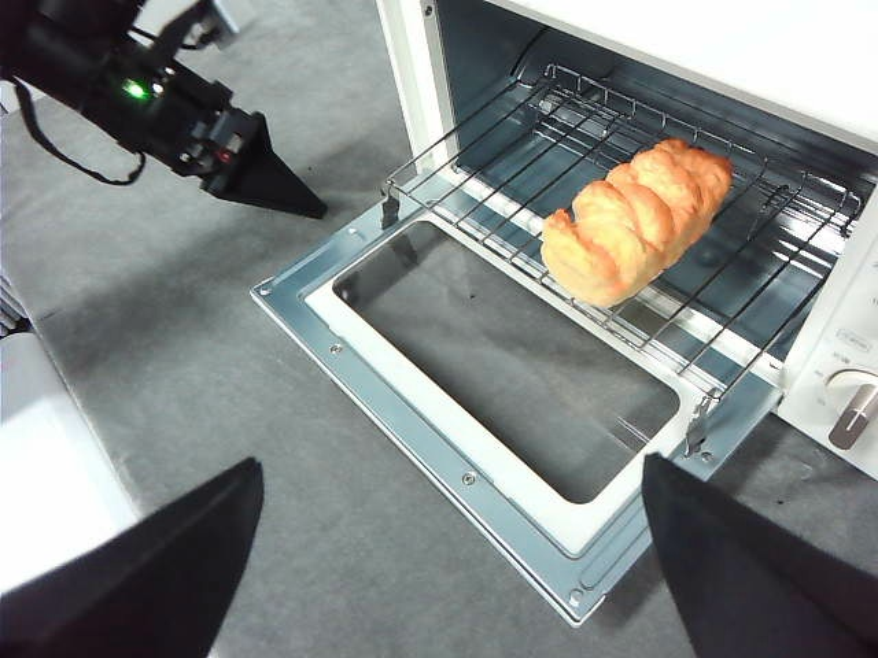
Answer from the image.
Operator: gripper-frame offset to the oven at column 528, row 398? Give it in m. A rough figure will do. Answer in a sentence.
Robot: The hand-frame displacement from the fingertips to the oven at column 528, row 398 is 0.05 metres to the right, 0.11 metres down and 0.24 metres forward.
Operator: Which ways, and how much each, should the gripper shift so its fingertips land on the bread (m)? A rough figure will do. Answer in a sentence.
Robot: Move the gripper 0.09 metres to the right, 0.01 metres up and 0.20 metres forward.
